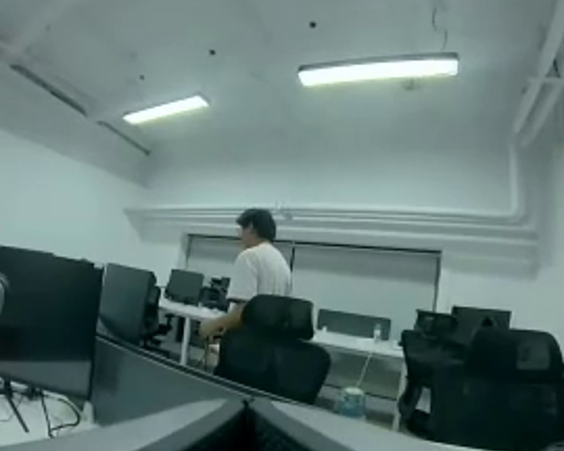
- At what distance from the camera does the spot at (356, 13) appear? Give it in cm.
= 237.4
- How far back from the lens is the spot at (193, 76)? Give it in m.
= 3.389
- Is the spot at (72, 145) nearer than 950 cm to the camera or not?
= yes
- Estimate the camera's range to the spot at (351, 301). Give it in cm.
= 367.9
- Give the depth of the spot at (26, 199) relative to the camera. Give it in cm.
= 319.5
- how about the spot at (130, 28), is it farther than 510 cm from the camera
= no
